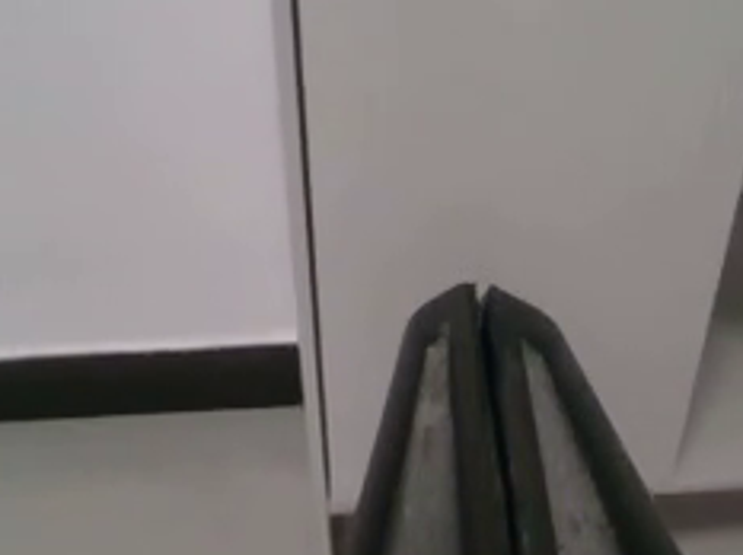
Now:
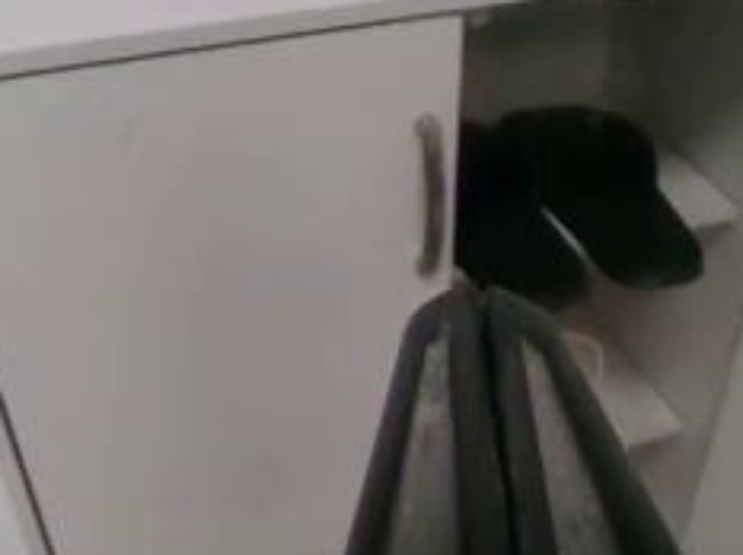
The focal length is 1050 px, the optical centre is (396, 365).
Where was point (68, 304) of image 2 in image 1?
out of view
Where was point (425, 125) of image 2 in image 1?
out of view
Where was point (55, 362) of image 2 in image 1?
out of view
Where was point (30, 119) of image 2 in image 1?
out of view
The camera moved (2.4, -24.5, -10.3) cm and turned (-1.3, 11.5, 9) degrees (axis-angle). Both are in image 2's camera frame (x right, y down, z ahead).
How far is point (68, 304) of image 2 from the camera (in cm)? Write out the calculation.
In image 1: out of view, so can't triangulate
Depth: about 46.5 cm
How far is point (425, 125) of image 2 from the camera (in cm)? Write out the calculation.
In image 1: out of view, so can't triangulate
Depth: about 47.6 cm
